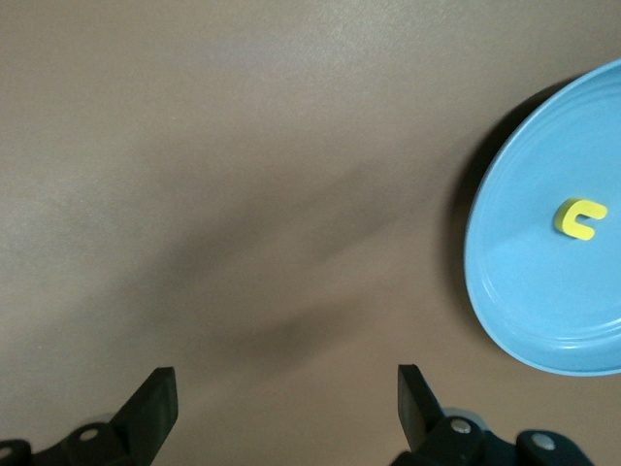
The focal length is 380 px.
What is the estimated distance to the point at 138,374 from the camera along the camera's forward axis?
25.6 centimetres

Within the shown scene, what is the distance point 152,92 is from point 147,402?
0.516ft

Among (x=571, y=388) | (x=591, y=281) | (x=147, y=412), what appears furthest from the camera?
(x=571, y=388)

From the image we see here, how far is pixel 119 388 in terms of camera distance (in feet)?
0.850

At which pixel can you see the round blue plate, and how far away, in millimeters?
(524,282), 246 millimeters

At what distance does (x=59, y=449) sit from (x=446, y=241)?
0.700 ft

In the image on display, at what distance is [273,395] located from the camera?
0.881 feet

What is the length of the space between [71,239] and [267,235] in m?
0.118

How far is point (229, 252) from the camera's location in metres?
0.233

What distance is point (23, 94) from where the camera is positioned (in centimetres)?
19.8

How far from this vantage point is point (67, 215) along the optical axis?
21.9 centimetres

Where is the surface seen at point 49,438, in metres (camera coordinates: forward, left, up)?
(0.268, 0.190, -0.147)

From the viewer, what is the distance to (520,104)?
215 millimetres

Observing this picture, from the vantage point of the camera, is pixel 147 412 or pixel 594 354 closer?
pixel 147 412

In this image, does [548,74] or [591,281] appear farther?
[591,281]

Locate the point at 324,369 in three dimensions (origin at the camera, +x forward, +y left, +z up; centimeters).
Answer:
(26.4, -0.8, -9.5)

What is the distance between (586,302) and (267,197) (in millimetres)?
226

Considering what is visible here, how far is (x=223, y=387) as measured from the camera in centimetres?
26.4
